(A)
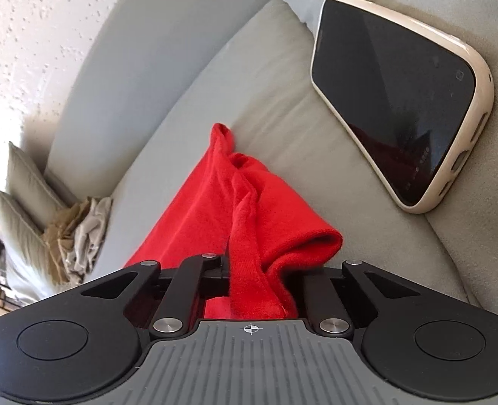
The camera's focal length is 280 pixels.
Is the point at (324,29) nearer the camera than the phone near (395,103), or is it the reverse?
Looks like the phone near (395,103).

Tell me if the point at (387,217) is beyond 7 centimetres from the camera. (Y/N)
Y

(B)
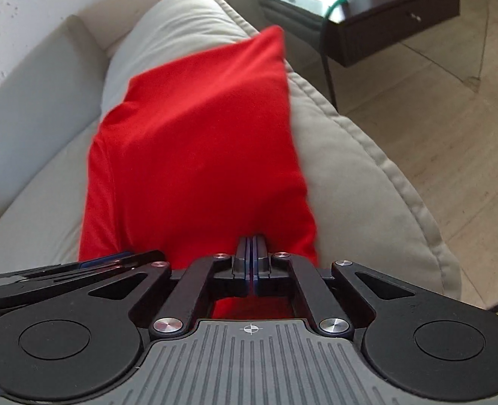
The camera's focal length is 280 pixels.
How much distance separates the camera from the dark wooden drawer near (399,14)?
Its depth is about 37.8 centimetres.

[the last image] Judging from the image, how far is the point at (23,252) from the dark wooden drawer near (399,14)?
Estimated: 87.9 centimetres.

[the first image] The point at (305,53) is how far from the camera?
Maybe 25.4 centimetres.

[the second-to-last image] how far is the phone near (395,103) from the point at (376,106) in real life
It's about 1.7 centimetres.

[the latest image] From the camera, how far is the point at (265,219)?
Roughly 17.3 centimetres from the viewpoint.

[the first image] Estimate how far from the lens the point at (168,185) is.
Its depth is about 35.9 centimetres.

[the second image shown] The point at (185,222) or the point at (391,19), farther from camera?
The point at (391,19) sits farther back.

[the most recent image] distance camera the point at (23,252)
It's 44.3 centimetres away.

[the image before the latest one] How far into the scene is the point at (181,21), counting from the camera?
Depth: 42.6 centimetres.

